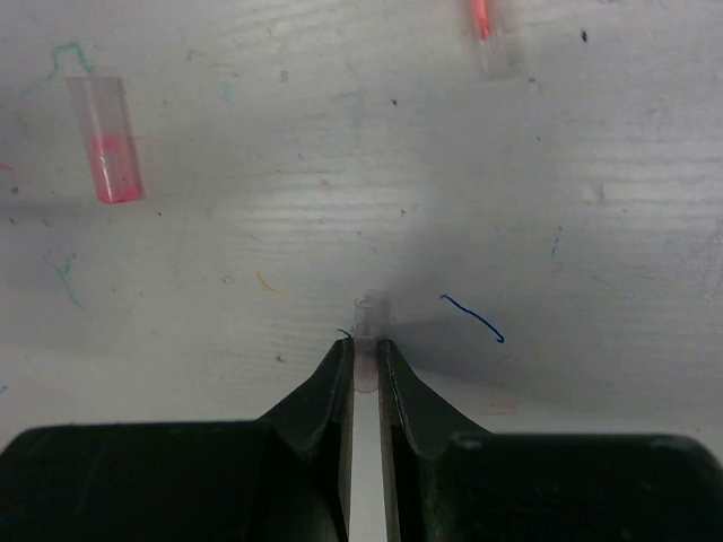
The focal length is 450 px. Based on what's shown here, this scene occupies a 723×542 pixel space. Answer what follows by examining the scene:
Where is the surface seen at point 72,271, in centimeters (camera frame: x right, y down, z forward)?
(-12.2, -0.3, 18.0)

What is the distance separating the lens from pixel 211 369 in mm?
179

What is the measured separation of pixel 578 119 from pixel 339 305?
0.087m

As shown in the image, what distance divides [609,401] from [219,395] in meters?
0.145

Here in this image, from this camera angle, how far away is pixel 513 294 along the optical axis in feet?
0.418

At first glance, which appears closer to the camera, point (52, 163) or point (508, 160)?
point (508, 160)

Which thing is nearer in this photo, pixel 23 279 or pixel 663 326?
pixel 663 326

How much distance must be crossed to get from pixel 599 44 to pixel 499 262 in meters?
0.057

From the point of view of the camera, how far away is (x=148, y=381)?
0.641 ft

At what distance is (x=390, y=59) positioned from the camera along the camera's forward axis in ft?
0.365

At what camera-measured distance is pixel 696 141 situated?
3.91 inches

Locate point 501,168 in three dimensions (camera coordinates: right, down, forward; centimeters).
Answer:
(3.4, -2.8, 11.4)

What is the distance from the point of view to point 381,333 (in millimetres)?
147

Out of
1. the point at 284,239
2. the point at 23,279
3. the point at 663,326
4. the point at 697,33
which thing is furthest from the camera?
the point at 23,279

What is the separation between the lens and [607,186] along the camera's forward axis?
10.9cm

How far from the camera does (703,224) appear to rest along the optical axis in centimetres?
10.6

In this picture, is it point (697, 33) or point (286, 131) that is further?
point (286, 131)

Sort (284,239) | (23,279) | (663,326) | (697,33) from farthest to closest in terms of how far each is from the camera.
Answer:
(23,279)
(284,239)
(663,326)
(697,33)

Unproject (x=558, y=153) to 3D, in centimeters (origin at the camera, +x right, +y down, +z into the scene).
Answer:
(4.6, -3.1, 10.9)

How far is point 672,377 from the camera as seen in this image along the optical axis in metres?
0.124

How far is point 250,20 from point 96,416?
201 mm

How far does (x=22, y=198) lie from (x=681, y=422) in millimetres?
243

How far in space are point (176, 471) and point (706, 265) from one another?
0.125 metres
